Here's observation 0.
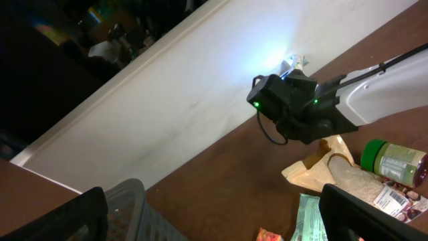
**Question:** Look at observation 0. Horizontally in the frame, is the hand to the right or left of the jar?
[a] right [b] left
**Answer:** [b]

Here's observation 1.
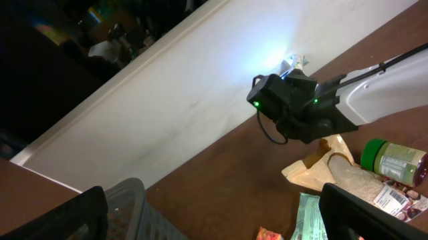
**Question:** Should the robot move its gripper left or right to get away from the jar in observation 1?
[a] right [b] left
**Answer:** [b]

